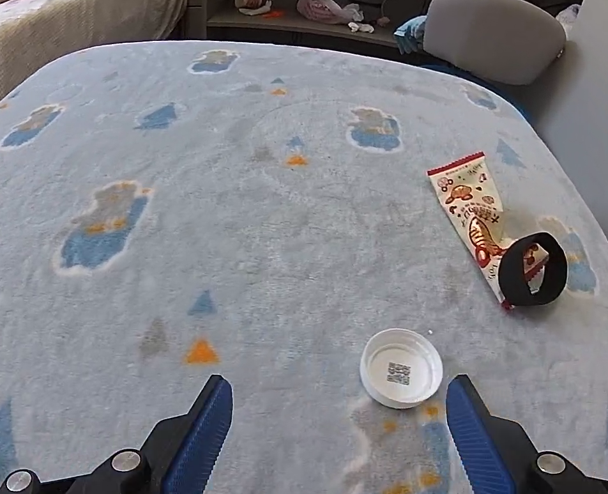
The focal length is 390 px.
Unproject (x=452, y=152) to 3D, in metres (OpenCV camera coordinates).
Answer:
(0.138, -0.092, 0.347)

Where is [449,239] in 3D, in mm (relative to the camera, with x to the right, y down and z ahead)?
(100, -6, 259)

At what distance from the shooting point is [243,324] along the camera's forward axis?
0.195 m

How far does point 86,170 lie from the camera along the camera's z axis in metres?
0.273

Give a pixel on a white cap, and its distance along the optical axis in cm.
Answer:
(401,367), 18.6 cm

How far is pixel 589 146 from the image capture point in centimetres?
68.3

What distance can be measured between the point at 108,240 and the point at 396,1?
1487mm

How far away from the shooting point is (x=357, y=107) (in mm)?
384

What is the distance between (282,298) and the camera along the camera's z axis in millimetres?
209

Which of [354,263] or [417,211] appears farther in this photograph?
[417,211]

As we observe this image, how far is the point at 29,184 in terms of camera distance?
25.8 cm

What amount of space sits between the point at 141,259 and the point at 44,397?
97mm

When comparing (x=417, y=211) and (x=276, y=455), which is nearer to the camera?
(x=276, y=455)

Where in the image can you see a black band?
(535, 280)

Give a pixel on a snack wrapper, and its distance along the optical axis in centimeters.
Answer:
(474, 215), 24.8 centimeters

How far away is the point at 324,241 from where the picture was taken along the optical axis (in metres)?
0.243

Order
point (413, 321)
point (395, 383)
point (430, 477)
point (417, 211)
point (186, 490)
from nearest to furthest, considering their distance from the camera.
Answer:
point (186, 490) → point (430, 477) → point (395, 383) → point (413, 321) → point (417, 211)

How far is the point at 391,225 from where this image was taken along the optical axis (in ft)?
0.856

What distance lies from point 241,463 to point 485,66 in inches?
38.39

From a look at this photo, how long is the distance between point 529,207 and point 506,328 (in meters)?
0.149
